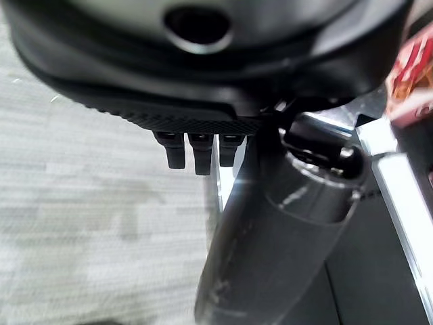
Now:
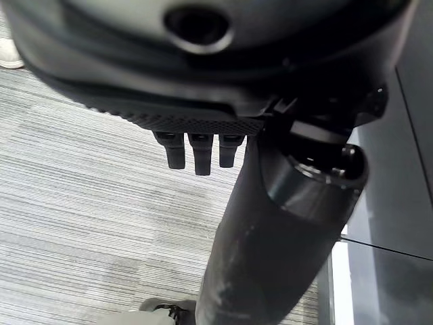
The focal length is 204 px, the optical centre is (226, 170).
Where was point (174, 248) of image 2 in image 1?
[54, 276]
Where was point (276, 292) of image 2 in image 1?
on the gripper
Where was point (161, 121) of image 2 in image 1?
on the gripper
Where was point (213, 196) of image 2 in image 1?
[99, 202]
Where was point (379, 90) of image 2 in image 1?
on the gripper
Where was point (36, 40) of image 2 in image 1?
on the gripper
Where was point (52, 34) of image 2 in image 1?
on the gripper
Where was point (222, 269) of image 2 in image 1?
on the gripper
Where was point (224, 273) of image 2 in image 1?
on the gripper
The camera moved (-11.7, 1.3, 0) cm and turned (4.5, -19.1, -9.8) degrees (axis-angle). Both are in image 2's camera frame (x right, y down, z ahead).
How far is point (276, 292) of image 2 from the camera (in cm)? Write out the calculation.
Match in image 1: it moves with the camera, so can't triangulate
Depth by eye ≈ 7.1 cm
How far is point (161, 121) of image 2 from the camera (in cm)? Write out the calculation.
Match in image 1: it moves with the camera, so can't triangulate
Depth by eye ≈ 7.4 cm
